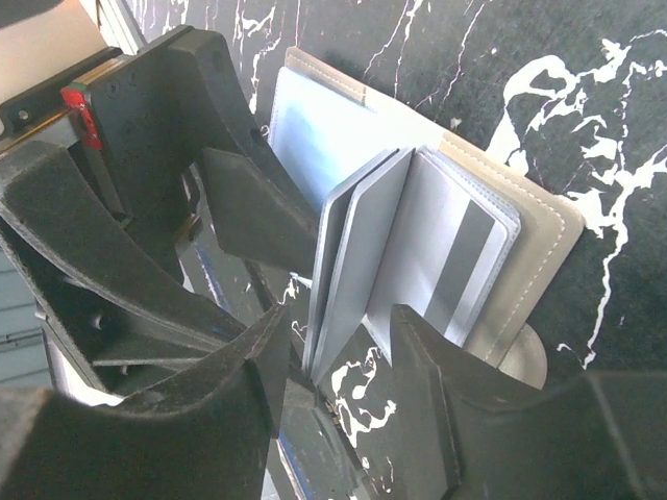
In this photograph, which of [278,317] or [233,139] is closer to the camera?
[278,317]

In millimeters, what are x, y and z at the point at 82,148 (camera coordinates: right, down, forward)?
(-82, -33, 150)

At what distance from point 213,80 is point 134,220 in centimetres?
5.9

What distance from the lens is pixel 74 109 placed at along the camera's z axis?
139mm

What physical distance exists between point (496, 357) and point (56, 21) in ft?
0.57

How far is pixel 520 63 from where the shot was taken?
0.433 feet

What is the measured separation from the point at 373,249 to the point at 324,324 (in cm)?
3.3

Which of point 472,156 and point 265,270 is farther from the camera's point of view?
point 265,270

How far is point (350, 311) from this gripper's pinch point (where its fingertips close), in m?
0.03

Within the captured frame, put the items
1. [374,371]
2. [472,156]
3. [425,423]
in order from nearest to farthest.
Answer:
[425,423] < [472,156] < [374,371]

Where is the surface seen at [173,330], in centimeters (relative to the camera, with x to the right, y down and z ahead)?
(-4.9, 2.5, 14.0)

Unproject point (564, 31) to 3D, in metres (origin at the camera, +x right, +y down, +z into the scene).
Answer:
(0.062, -0.059, 0.120)

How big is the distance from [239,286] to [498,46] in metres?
0.28

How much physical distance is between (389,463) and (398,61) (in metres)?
0.19

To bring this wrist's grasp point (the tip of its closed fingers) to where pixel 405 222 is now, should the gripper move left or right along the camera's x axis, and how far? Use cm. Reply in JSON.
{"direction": "right", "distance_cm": 2.5}

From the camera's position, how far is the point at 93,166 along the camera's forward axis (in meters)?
0.15

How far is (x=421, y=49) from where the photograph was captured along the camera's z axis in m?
0.16

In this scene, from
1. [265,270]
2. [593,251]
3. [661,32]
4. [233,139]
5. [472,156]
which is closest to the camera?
[661,32]

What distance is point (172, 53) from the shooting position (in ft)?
0.53

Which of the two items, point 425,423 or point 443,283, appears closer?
point 425,423

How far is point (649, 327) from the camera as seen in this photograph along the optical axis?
4.51 inches

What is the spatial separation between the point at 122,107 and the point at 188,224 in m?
0.07

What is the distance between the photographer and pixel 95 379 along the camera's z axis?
0.525 ft

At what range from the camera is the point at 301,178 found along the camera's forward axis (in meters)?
0.22

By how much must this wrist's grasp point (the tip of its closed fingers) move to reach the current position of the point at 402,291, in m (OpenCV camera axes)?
(0.025, -0.004, 0.027)

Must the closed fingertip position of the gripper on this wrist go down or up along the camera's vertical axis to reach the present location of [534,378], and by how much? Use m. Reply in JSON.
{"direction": "down", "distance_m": 0.022}

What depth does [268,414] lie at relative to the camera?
0.10 meters
